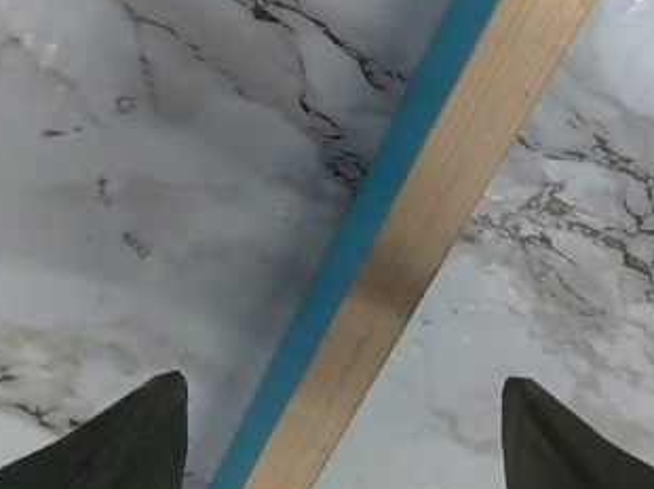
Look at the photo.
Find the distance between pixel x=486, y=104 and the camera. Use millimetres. approx. 134 millimetres
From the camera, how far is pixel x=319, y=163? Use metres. approx. 0.158 metres
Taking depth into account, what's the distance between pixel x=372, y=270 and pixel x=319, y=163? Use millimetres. approx. 24 millimetres
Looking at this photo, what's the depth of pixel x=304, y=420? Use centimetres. approx. 16.5 centimetres
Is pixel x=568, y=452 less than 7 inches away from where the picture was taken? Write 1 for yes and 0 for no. 1
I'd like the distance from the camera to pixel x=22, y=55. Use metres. approx. 0.143 metres
